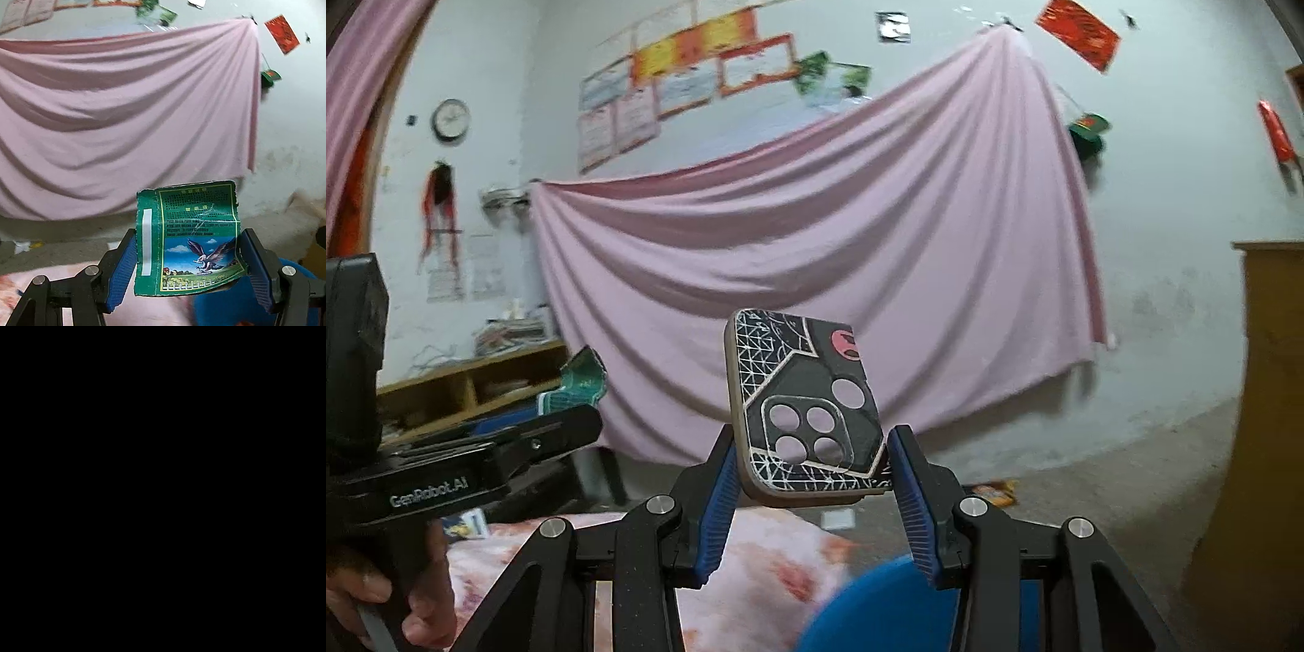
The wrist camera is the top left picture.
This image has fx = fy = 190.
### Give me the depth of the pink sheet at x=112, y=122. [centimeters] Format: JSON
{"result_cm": 91.8}

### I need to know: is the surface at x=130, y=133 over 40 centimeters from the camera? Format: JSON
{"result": true}

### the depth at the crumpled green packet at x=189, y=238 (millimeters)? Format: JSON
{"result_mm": 94}

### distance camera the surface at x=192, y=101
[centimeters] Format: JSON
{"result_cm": 99.2}

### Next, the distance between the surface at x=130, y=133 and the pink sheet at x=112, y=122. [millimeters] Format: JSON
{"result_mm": 104}

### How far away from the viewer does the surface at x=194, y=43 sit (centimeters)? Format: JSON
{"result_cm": 90.9}

